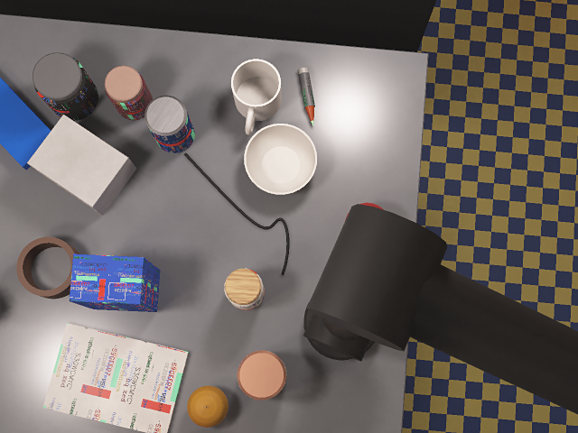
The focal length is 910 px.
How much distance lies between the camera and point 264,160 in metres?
1.534

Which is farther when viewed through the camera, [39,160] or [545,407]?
[545,407]

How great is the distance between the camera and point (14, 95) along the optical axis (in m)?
1.538

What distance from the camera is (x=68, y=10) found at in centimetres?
183.5

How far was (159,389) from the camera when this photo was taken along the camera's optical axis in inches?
57.73

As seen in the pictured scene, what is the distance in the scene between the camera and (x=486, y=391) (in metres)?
2.344

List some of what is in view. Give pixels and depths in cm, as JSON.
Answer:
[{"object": "jar", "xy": [244, 289], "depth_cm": 140.2}, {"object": "box", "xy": [115, 282], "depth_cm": 134.0}]

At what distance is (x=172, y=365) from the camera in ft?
4.831

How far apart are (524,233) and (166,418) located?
128.9 cm

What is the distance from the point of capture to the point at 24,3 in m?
1.820

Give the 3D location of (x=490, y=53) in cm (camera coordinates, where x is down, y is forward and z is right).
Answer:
(-44.9, 250.1, 55.6)

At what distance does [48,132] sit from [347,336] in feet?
2.107

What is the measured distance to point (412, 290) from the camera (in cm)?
78.0

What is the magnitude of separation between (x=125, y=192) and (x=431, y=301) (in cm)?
84.8

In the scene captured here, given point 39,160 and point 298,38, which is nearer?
point 39,160

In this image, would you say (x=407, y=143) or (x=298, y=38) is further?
(x=298, y=38)

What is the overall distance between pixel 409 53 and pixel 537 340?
0.854m

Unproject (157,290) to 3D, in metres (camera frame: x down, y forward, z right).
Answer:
(0.119, 1.489, -0.213)
